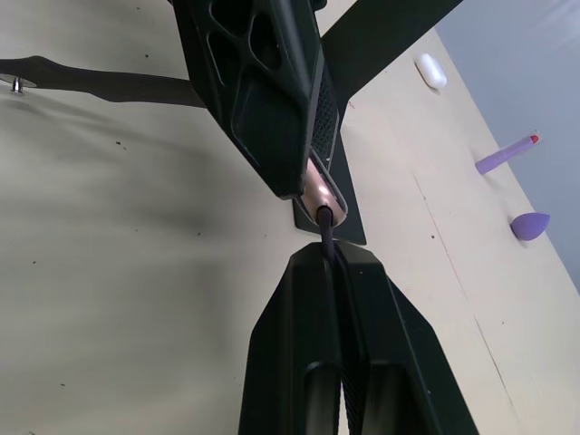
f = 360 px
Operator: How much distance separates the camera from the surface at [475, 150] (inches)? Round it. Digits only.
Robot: 19
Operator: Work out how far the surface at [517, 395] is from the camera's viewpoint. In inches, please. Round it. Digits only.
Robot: 11
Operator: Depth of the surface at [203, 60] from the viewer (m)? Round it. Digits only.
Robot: 0.08
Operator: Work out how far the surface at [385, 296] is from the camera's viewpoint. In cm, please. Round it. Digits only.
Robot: 7
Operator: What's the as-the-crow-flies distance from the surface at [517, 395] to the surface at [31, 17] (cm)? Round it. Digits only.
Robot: 38
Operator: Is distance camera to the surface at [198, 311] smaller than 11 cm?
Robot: Nope
